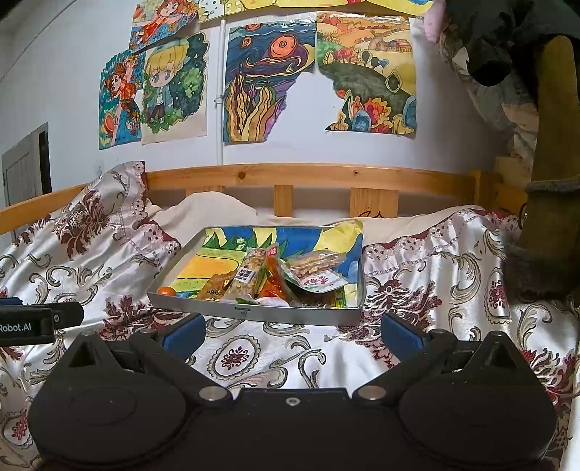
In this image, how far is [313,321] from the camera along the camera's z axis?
36.3cm

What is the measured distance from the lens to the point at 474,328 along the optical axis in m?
0.283

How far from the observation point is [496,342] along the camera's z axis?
6.9 cm

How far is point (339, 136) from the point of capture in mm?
646

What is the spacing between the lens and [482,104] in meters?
0.408

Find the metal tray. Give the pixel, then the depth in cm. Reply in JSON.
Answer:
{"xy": [253, 314], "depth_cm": 37.8}

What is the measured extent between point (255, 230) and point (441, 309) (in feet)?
1.375

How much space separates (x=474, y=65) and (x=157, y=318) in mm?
622

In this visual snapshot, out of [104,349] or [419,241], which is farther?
[419,241]

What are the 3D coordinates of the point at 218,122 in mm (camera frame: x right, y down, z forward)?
(-213, -361, 687)

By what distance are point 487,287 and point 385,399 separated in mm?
342

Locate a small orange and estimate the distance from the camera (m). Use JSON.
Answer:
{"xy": [167, 291], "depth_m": 0.416}

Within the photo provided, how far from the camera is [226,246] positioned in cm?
58.2

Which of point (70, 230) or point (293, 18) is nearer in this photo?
point (70, 230)

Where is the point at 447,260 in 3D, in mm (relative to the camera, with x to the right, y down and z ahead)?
(249, 17, 390)

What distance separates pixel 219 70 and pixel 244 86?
10.1 cm

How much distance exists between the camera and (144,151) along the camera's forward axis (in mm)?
758

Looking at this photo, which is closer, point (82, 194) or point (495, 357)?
point (495, 357)

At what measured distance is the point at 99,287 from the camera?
0.368m
